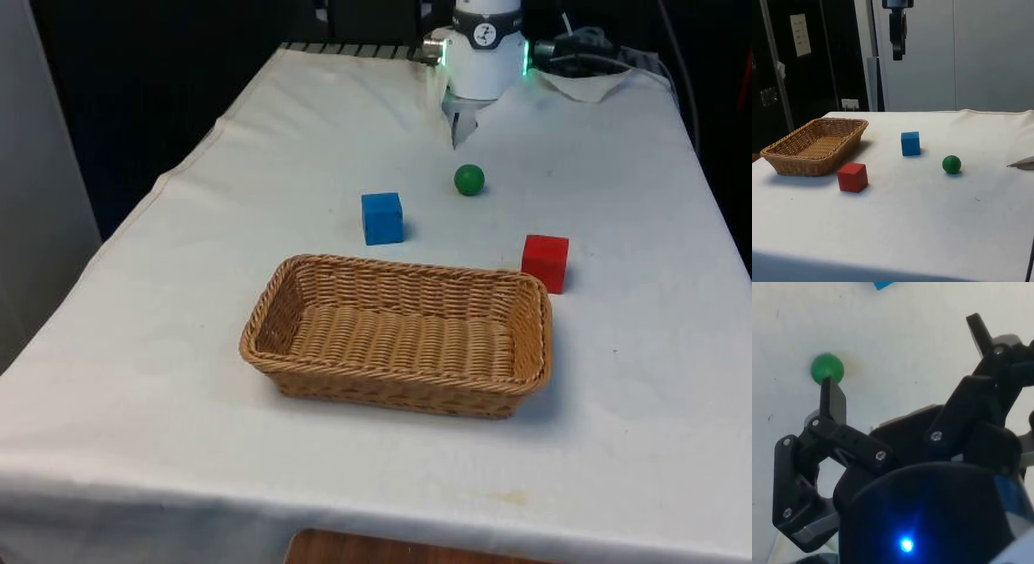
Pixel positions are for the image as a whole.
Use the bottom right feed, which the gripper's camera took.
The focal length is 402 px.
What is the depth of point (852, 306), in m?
0.50
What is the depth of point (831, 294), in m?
0.49
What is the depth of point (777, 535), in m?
0.80
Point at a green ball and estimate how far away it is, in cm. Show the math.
Pixel: (827, 368)
Edge pixels: (810, 369), (843, 367)
Size in pixels = √((843 − 810)² + (369 − 367)²) = 33 px
True size ≈ 4.4 cm
Distance from the camera = focal length × true size / size in pixels = 402 × 4.4 / 33 = 53.6 cm
